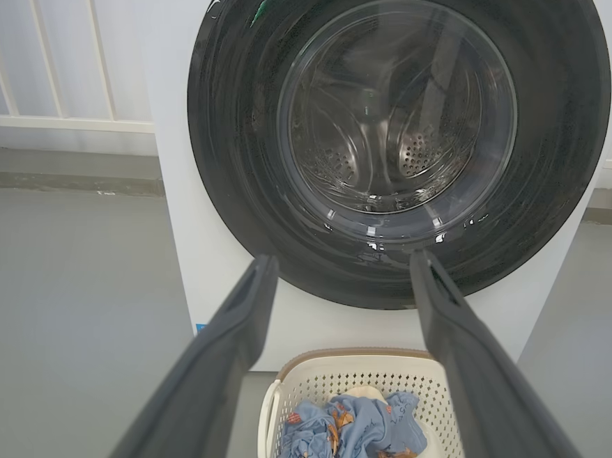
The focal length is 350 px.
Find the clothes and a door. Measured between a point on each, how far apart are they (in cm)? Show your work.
Clothes: pixel (355, 432), depth ≈ 41.8 cm
Door: pixel (236, 133), depth ≈ 38.9 cm
Difference in the image plane ≈ 38.1 cm
Depth difference = 41.8 - 38.9 = 2.9 cm
Straight-line distance = sqrt(difference in the image plane^2 + depth difference^2) = sqrt(38.1^2 + 2.9^2) = 38.2 cm
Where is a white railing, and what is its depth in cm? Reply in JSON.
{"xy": [12, 122], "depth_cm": 105.7}
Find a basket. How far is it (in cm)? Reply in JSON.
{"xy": [355, 376], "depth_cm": 52.3}
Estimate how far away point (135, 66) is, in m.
1.015
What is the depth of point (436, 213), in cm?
49.1
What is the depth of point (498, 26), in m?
0.346
